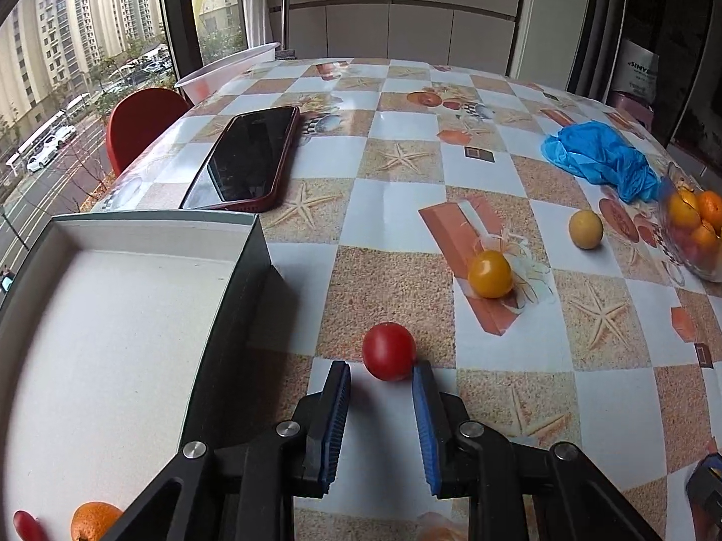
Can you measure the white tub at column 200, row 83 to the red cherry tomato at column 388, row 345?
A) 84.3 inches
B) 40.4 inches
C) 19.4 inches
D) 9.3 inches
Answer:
B
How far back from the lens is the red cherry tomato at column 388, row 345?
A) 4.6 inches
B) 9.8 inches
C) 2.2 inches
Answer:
A
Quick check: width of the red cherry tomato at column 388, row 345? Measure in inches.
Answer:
0.8 inches.
